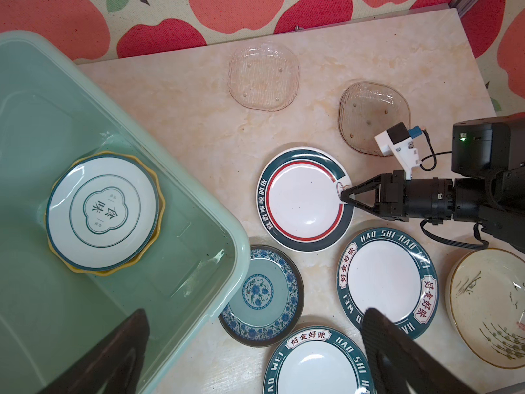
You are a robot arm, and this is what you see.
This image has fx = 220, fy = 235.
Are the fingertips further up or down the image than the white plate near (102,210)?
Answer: down
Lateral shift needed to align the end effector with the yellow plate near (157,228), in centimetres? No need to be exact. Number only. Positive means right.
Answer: -16
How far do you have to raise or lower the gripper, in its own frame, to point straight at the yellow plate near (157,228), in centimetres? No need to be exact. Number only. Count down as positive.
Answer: 13
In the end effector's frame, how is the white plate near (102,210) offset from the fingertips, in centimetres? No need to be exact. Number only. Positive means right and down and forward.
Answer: (-26, 11, 26)
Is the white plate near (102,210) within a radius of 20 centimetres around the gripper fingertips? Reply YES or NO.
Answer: NO
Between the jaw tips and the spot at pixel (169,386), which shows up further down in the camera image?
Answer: the spot at pixel (169,386)
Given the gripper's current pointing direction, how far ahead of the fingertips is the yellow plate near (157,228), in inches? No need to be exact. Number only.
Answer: 10
